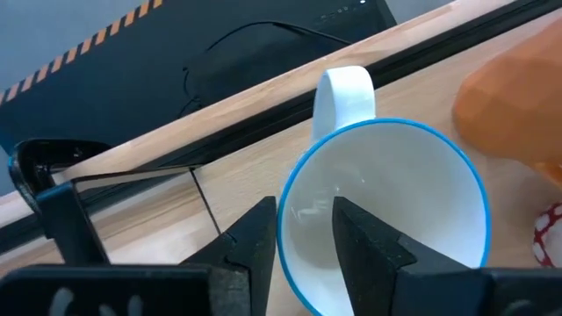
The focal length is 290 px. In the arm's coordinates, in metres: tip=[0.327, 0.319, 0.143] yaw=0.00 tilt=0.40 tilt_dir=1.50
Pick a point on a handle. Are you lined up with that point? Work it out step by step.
Handle: pixel (344, 88)
Where the gripper would land: (293, 192)
Error right in the image ≈ 0.016 m
Error up in the image ≈ 0.050 m
Image right, in the arm's axes = (cos(yaw), sin(yaw)) = (cos(0.00), sin(0.00)) = (1.000, 0.000)
Image up, in the arm's axes = (-sin(yaw), cos(yaw)) = (0.000, 1.000)
Move = error right × image right + error up × image up = 0.016 × (1.000, 0.000) + 0.050 × (0.000, 1.000) = (0.016, 0.050) m
Target = tip + move = (0.327, 0.319) + (0.016, 0.050) = (0.343, 0.369) m
Distance to move = √(0.016² + 0.050²) = 0.052 m
Lined up (within 0.02 m)? 0.052 ≥ 0.02, so no
